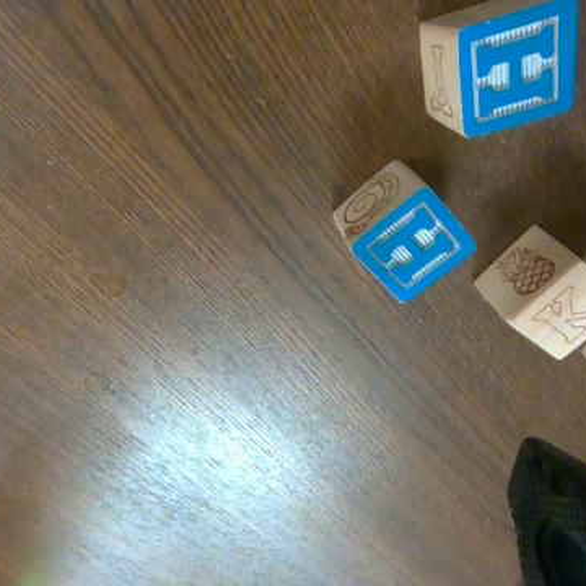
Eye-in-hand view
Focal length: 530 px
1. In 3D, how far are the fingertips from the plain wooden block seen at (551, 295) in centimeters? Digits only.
14.1
